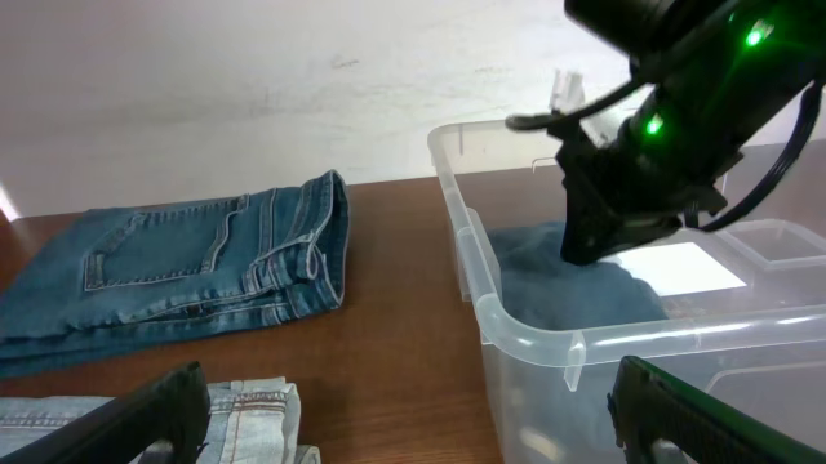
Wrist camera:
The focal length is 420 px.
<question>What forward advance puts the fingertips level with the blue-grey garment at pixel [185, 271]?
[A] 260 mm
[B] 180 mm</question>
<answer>[A]</answer>
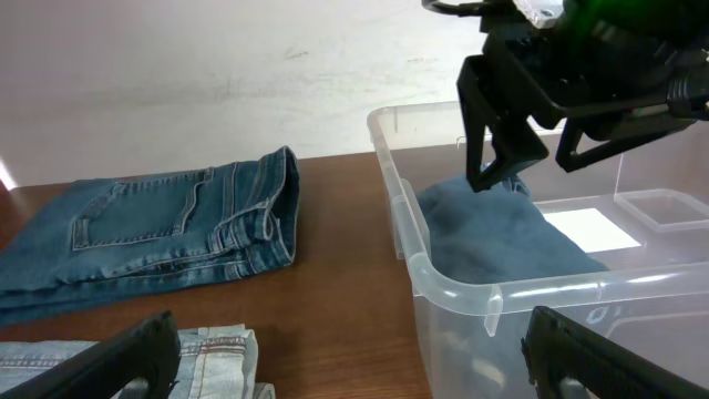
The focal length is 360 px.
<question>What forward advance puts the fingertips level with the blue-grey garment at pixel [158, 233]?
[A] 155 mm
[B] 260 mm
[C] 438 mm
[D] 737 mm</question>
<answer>[B]</answer>
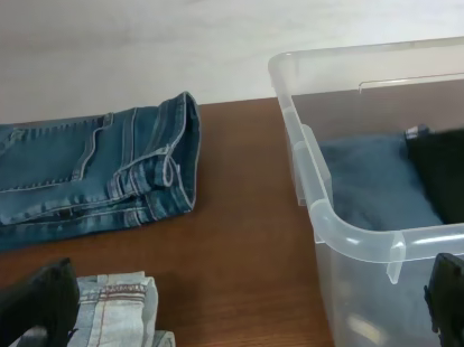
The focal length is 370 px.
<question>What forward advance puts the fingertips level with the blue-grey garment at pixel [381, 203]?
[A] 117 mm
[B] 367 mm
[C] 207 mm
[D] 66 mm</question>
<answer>[C]</answer>
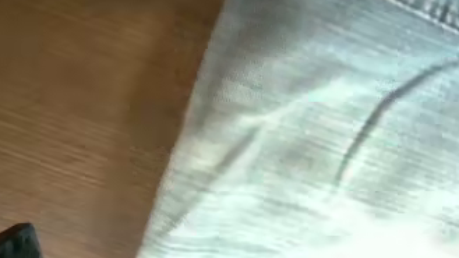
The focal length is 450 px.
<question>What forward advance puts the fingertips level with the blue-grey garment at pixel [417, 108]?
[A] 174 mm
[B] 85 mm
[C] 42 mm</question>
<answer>[B]</answer>
